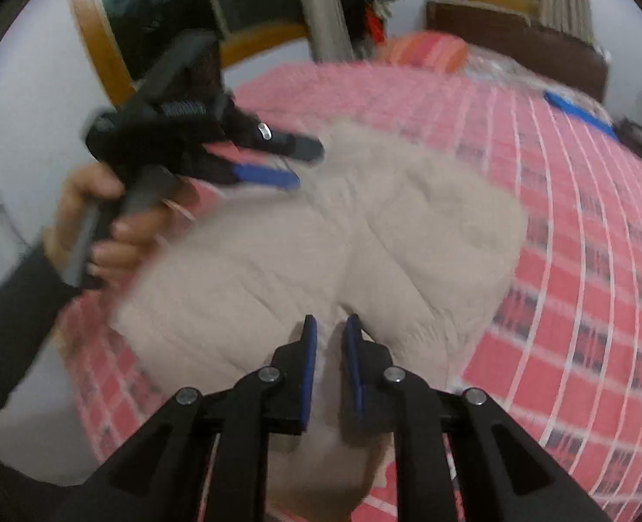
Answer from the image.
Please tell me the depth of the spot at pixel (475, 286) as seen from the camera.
I'd estimate 13.0 cm.
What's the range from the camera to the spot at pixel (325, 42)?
Around 153.5 cm.
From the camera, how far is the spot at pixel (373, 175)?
The depth is 19.9 cm.
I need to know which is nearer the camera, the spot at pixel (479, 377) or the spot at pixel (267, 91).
That's the spot at pixel (479, 377).
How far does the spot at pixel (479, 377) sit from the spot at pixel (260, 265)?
The distance is about 17.4 cm.
